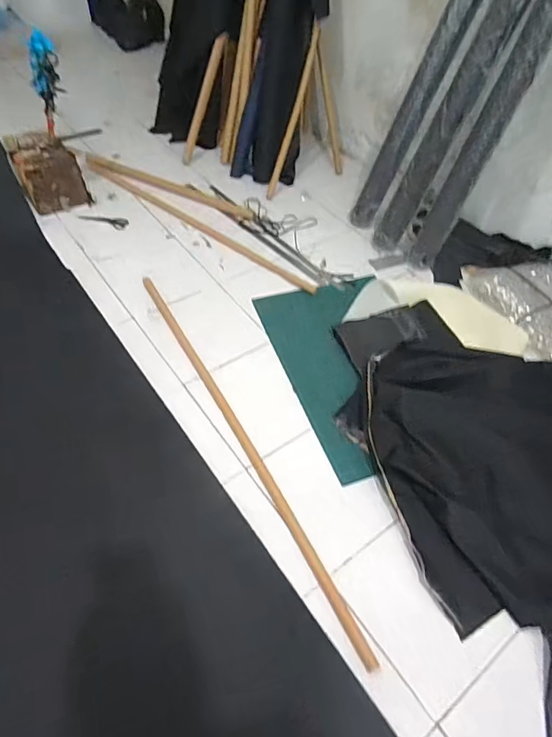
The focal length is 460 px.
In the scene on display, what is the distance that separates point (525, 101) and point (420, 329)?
0.97 meters

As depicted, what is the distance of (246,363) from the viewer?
175.8 cm

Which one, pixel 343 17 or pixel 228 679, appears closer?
pixel 228 679

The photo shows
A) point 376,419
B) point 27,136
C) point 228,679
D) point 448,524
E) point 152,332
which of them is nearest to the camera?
point 228,679

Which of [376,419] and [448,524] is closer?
[448,524]

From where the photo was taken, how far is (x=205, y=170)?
252.9cm

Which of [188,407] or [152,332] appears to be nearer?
[188,407]

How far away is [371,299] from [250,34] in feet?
4.76

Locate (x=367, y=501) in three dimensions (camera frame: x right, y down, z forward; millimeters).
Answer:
(280, 406, 1406)

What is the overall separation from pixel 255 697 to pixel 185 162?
7.981 feet

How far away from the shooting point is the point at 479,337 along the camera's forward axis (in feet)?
6.32

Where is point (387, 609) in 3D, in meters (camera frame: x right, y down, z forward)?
(0.297, 0.643, 1.230)

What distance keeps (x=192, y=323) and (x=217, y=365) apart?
214mm

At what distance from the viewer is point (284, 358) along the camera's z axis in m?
1.73

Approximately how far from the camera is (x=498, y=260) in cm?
224.8

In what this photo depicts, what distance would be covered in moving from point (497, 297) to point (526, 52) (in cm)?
86.9

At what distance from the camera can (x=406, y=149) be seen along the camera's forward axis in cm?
196.7

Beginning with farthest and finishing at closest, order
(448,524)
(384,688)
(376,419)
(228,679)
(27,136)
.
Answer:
(27,136)
(376,419)
(448,524)
(228,679)
(384,688)

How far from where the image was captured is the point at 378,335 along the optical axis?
1.78 meters

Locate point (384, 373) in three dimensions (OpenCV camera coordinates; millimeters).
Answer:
(380, 16, 1617)

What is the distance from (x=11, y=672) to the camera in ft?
3.86

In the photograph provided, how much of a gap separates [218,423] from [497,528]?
0.91 meters

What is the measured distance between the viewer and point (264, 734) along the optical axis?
45.90 inches
